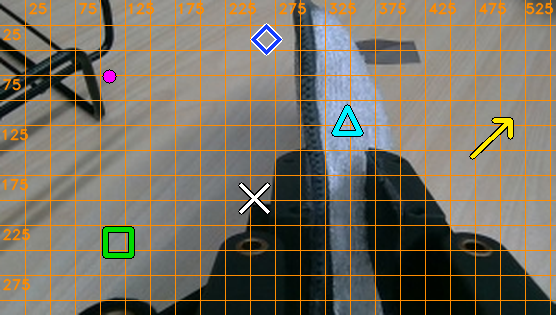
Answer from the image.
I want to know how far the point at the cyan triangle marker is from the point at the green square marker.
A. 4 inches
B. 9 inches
A. 4 inches
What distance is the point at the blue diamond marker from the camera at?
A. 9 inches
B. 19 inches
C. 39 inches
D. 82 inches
A. 9 inches
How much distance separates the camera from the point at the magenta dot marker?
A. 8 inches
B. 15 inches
A. 8 inches
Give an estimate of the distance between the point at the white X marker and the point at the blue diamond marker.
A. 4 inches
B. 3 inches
A. 4 inches
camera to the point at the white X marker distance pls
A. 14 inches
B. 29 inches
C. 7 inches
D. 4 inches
C. 7 inches
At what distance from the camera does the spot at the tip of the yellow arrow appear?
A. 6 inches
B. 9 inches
B. 9 inches
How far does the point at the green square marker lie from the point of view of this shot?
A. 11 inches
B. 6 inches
B. 6 inches
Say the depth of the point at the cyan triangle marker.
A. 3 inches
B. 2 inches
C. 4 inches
C. 4 inches
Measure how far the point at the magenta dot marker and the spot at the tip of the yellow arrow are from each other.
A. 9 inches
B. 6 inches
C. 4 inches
A. 9 inches
